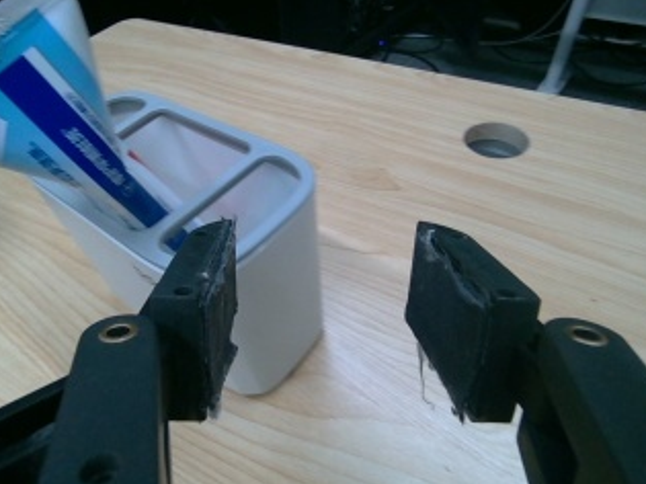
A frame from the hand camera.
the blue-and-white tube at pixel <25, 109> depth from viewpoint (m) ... 0.116
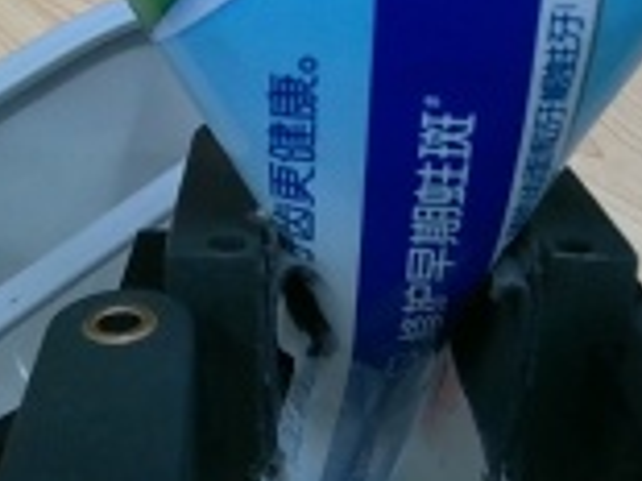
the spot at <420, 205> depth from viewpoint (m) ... 0.078
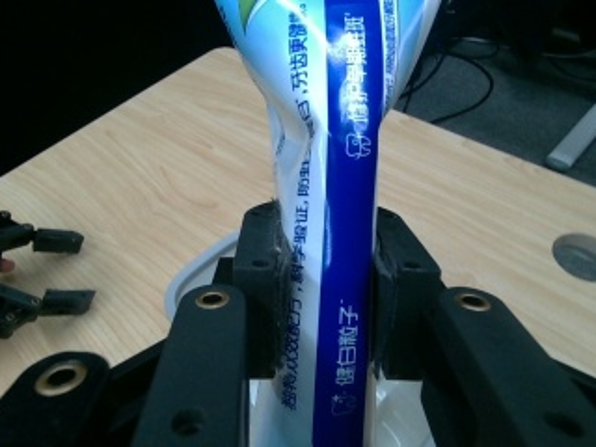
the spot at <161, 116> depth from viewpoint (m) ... 0.512
